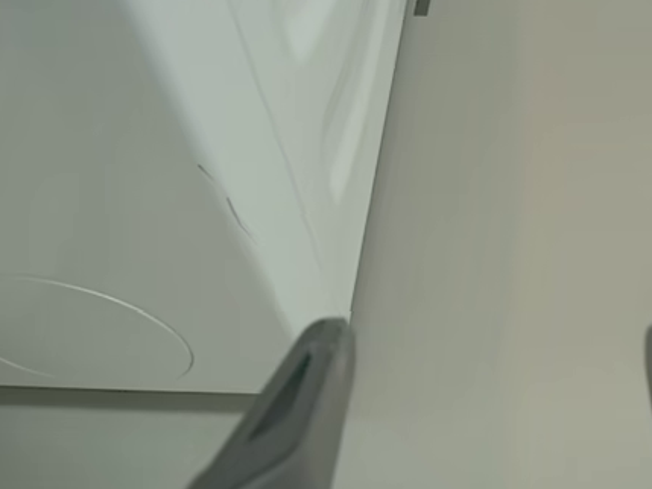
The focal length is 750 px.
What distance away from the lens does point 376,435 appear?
405 mm

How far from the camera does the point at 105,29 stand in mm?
218

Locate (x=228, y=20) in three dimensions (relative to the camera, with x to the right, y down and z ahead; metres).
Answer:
(-0.031, -0.076, 0.267)

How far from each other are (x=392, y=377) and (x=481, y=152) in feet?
0.619

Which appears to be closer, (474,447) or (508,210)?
(474,447)

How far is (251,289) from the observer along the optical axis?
317 millimetres

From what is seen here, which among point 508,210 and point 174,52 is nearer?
point 174,52

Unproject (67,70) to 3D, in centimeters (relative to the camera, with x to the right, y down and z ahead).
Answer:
(-7.2, -4.9, 23.2)

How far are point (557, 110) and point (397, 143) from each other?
0.122 m

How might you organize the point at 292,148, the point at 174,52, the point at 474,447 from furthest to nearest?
1. the point at 474,447
2. the point at 292,148
3. the point at 174,52

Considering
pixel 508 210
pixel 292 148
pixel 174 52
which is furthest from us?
pixel 508 210

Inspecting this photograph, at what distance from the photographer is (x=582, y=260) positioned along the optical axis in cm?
45.3

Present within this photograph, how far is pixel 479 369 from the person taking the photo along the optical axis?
1.371 feet

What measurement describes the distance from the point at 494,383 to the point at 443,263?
3.62 inches

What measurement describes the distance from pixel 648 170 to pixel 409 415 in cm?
24.2

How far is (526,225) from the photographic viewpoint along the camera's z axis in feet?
1.569

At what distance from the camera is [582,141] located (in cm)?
51.6

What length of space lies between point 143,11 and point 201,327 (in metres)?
0.168

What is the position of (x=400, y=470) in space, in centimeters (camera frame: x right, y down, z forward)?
(4.0, 12.0, 39.0)

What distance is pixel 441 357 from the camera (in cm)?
42.8

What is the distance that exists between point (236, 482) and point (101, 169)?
203 mm

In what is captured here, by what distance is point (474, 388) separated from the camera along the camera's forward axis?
41.2 cm

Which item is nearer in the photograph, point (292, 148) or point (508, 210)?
point (292, 148)
